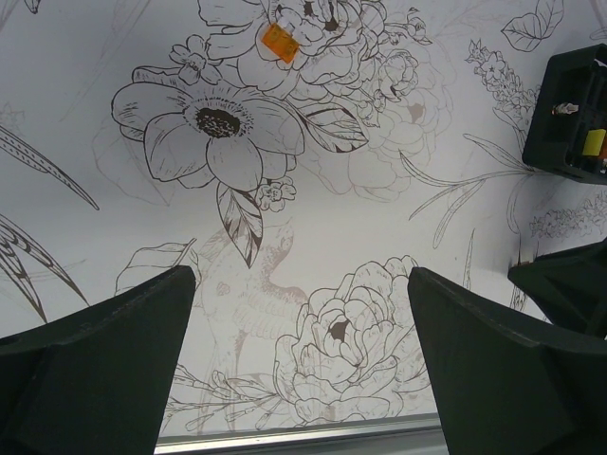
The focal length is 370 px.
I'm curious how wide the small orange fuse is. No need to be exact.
2cm
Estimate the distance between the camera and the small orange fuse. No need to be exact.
20cm
